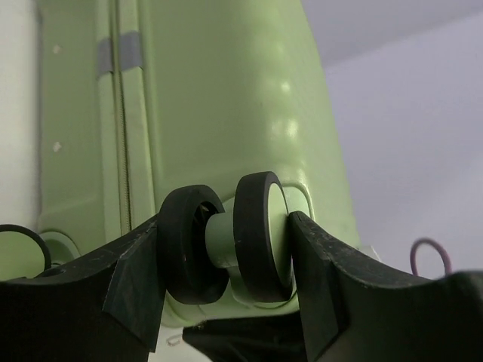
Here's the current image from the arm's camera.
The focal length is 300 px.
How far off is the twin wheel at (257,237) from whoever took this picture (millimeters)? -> 114 millimeters.
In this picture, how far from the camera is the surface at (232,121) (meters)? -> 0.193 meters.
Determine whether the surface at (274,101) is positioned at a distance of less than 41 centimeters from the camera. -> Yep.
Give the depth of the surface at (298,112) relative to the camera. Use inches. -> 8.2 inches.
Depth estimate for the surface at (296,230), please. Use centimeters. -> 12.8 centimeters.
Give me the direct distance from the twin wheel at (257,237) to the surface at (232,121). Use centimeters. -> 10.1 centimeters.
